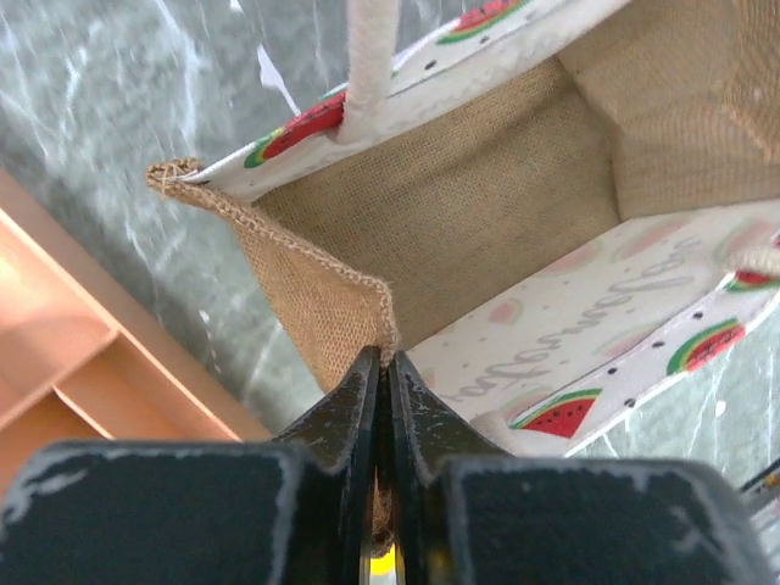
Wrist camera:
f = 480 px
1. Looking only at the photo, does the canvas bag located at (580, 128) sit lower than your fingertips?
No.
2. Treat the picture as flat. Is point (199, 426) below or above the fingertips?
Below.
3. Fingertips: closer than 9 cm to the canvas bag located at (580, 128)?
No.
